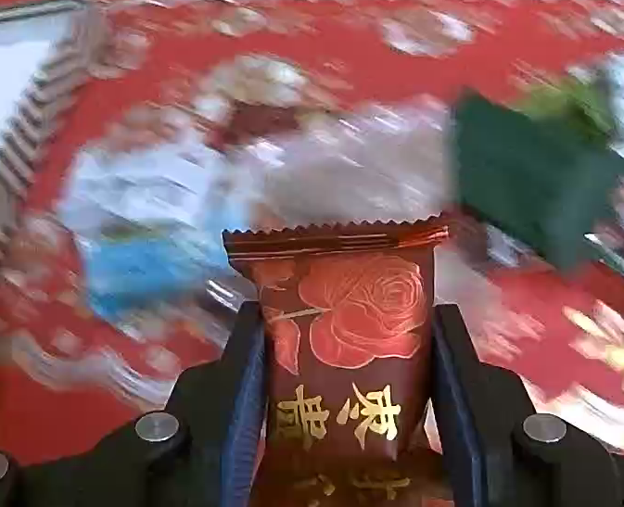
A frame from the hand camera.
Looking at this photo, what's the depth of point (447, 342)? 10.4 cm
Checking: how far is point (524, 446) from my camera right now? 7.4 cm
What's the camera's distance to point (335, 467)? 10.1 cm
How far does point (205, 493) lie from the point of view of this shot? 7.2 cm
